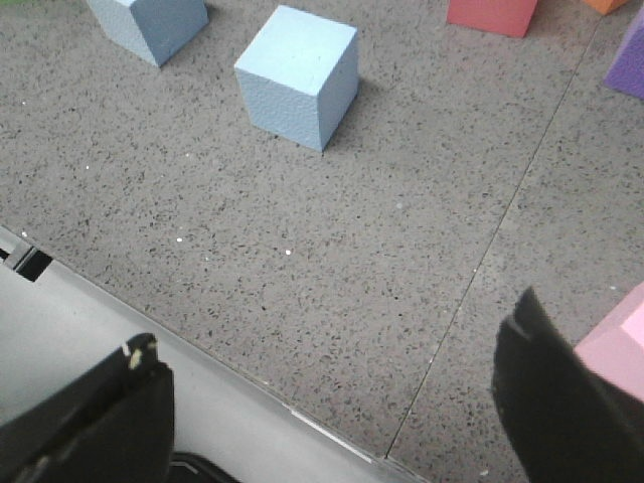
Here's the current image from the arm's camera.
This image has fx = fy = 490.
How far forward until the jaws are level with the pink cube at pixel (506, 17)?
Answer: 30.4 centimeters
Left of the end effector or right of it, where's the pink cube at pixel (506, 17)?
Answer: Right
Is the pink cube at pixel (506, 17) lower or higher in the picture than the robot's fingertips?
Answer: Higher
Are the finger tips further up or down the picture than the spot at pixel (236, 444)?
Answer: Up
